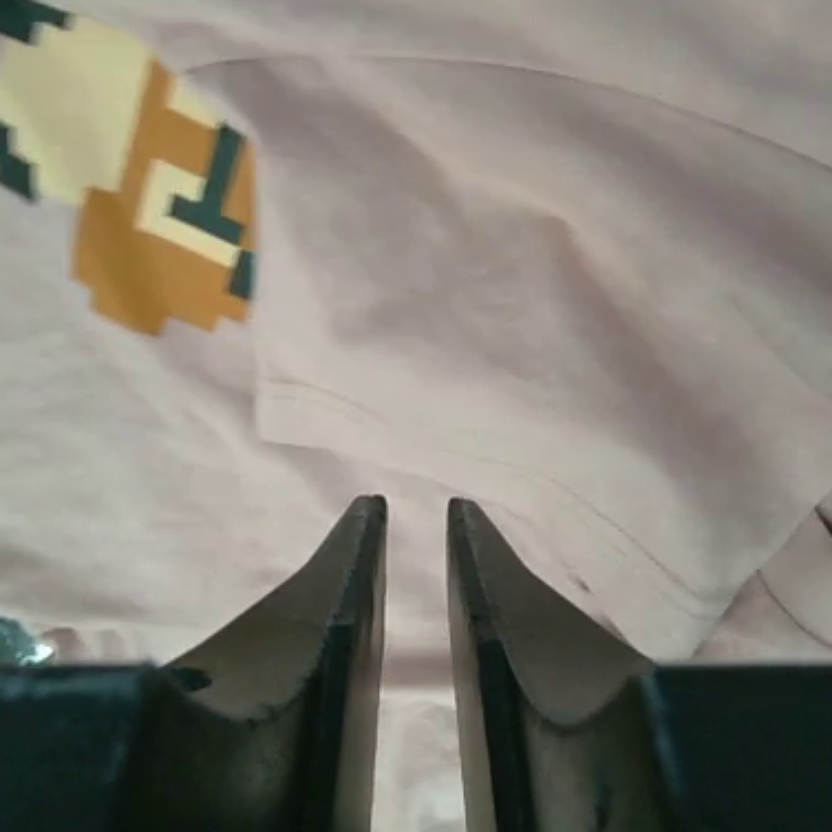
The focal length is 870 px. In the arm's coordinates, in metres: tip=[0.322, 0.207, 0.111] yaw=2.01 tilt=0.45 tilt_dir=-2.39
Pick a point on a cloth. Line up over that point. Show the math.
Cloth: pixel (177, 206)
Going straight down, the gripper lands at: (458, 360)
Offset right in the picture ~ -0.077 m
Offset up in the picture ~ 0.032 m
Picture right, in the arm's axes = (cos(yaw), sin(yaw)) = (cos(2.01), sin(2.01)) = (-0.425, 0.905)
Picture up, in the arm's axes = (-sin(yaw), cos(yaw)) = (-0.905, -0.425)
Move = offset right * picture right + offset up * picture up = -0.077 * (-0.425, 0.905) + 0.032 * (-0.905, -0.425) = (0.004, -0.083) m
Target = tip + move = (0.322, 0.207) + (0.004, -0.083) = (0.326, 0.124) m
Distance to move = sqrt(0.004**2 + (-0.083)**2) = 0.083 m
Already lined up (within 0.02 m)? 0.083 >= 0.02, so no
